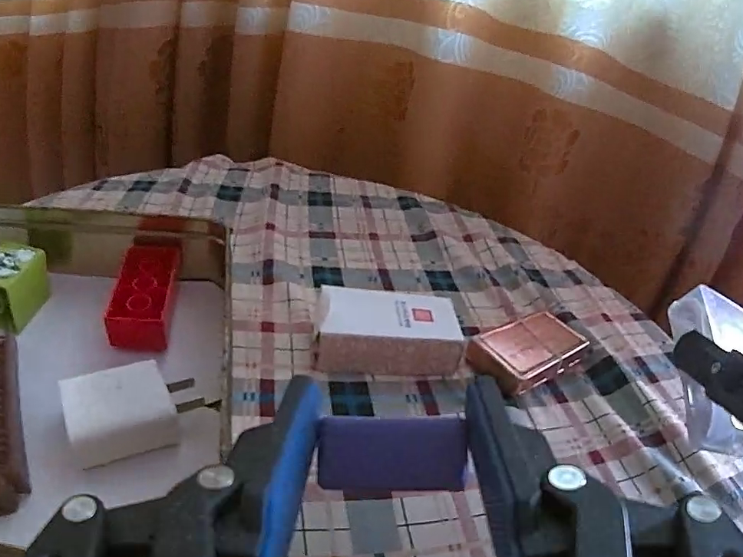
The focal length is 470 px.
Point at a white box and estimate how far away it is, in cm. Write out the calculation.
Position in the image: (385, 336)
Opposite edges: (314, 330), (462, 334)
Span in pixels = √((462 - 314)² + (334 - 330)²) = 148 px
Physical span ≈ 7.9 cm
Depth = focal length × physical span / span in pixels = 470 × 7.9 / 148 = 25.1 cm
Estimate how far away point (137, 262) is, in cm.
23.3
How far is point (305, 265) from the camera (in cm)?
32.4
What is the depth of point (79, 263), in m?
0.239
